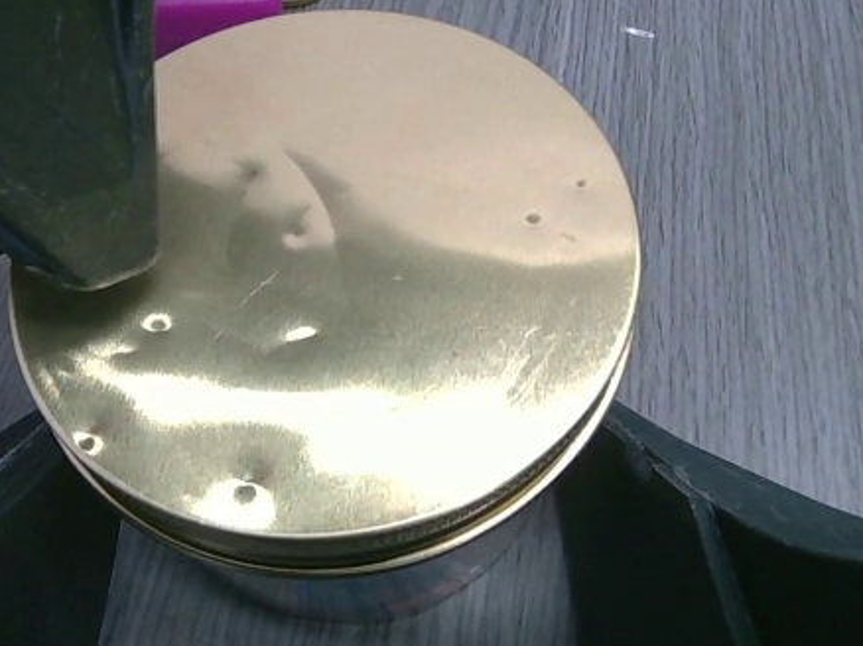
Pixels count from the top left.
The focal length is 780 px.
How far is the fingertip position from the lid at pixel (x=375, y=327)? Tell me briefly.
That's about 61 mm.
